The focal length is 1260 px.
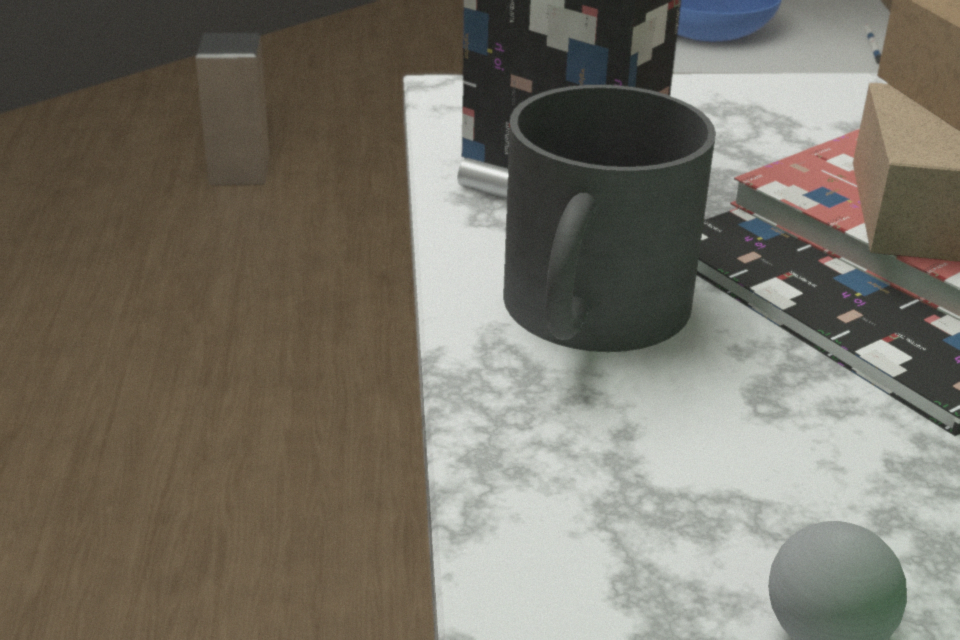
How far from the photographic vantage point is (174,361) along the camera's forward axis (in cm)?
184.3

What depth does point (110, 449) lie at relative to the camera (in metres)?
1.67

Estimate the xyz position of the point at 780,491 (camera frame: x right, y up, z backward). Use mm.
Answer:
(106, -60, -442)

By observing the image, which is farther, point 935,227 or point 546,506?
point 935,227

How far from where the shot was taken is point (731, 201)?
626 millimetres

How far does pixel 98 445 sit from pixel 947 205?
136.9cm

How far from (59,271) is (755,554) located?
181.3cm

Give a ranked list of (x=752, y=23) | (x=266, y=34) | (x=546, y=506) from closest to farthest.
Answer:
(x=546, y=506) < (x=752, y=23) < (x=266, y=34)

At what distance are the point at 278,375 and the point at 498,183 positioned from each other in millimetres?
1251

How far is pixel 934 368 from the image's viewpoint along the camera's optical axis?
1.615ft

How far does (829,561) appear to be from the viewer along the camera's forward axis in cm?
36.0

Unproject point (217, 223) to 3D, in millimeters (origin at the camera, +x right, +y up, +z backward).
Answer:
(-457, 168, -2194)

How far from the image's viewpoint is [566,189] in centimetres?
47.7

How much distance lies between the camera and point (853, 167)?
606 mm

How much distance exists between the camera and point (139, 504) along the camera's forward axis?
62.25 inches

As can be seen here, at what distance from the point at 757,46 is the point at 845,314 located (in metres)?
0.96

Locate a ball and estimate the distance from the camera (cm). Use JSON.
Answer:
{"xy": [837, 584], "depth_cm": 35.6}

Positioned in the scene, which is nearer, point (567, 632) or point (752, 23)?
point (567, 632)
